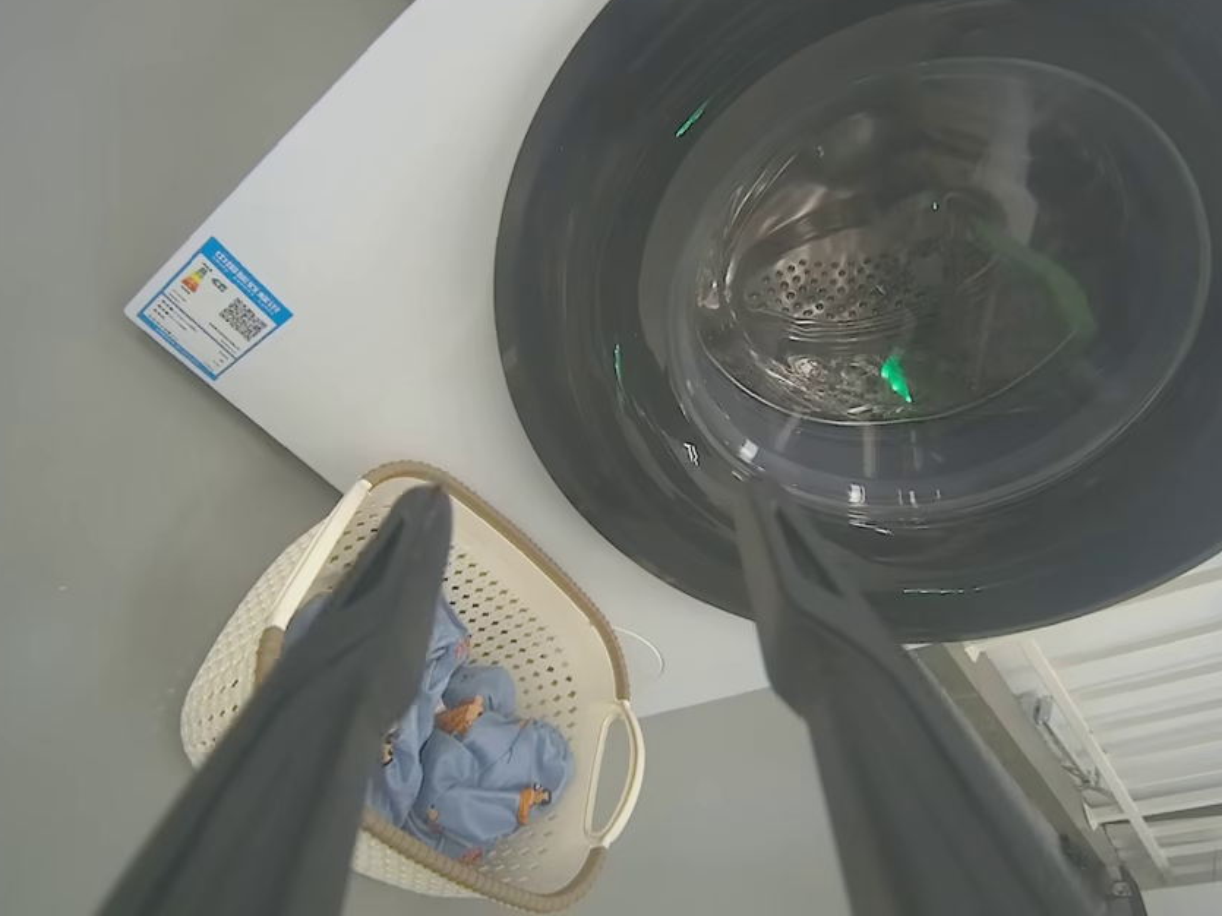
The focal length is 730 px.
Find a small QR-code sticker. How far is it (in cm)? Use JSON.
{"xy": [212, 310], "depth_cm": 47.5}
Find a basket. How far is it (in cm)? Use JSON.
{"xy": [537, 625], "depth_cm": 59.4}
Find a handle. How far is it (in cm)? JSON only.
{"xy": [603, 837], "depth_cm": 48.6}
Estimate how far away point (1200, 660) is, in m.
1.57
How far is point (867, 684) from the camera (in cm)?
7.5
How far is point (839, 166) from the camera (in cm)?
39.8
